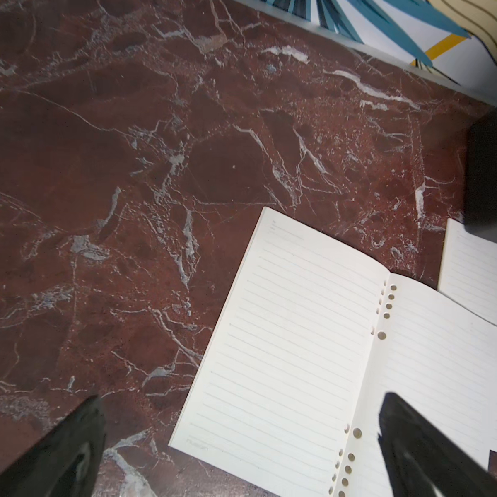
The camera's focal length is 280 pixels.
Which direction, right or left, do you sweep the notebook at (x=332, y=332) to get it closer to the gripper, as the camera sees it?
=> left
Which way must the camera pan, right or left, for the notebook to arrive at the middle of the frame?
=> right
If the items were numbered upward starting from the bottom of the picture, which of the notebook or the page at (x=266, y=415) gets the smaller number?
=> the page
